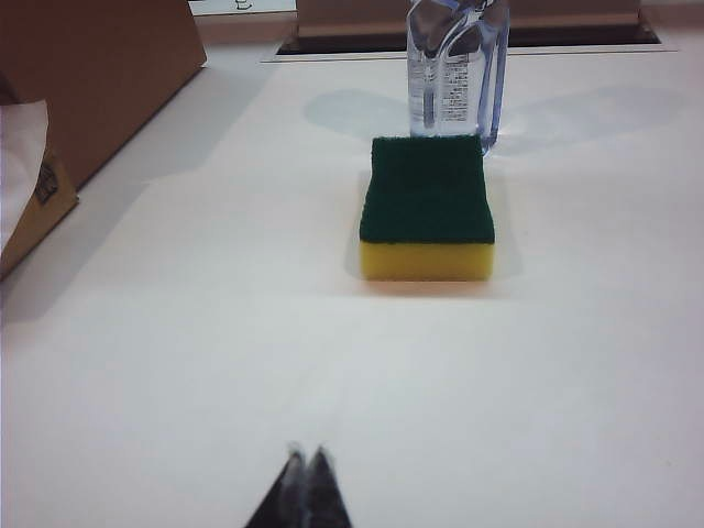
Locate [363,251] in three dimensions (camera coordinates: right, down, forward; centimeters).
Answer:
(0.3, -0.6, 26.2)

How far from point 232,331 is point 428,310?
0.330ft

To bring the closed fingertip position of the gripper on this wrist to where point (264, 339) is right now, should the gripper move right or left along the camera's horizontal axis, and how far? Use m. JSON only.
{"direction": "left", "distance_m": 0.038}

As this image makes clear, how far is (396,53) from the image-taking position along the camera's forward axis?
0.50 metres

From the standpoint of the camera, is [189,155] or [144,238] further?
[189,155]

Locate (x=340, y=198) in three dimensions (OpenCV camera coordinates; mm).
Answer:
(-12, -43, 333)

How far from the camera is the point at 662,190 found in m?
0.31

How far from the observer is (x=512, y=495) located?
0.19 meters

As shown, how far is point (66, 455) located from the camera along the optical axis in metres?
0.21

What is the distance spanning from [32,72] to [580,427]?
373mm

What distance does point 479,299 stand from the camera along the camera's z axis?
25.6cm

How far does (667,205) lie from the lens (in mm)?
296

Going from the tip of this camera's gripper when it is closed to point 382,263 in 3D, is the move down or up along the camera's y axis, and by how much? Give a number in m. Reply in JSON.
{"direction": "up", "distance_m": 0.037}

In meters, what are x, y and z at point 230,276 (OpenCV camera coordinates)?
(-0.073, 0.008, 0.287)

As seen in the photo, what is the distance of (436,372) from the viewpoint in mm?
227

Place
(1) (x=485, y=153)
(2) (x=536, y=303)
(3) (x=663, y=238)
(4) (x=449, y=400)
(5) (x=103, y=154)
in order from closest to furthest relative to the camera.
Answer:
(4) (x=449, y=400), (2) (x=536, y=303), (3) (x=663, y=238), (1) (x=485, y=153), (5) (x=103, y=154)

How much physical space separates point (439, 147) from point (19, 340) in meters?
0.26

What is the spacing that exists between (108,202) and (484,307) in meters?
0.27

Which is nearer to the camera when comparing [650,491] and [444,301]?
[650,491]

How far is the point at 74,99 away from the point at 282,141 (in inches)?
5.84

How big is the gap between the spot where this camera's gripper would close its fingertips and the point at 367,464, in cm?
11.3

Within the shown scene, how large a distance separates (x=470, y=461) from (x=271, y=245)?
0.17m

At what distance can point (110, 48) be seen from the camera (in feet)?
1.27

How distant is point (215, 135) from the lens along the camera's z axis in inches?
16.32

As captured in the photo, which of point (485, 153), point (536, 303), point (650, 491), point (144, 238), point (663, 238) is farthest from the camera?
point (485, 153)

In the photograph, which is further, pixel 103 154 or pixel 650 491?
pixel 103 154

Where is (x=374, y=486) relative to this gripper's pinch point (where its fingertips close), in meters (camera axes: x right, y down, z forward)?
(0.015, 0.049, 0.097)
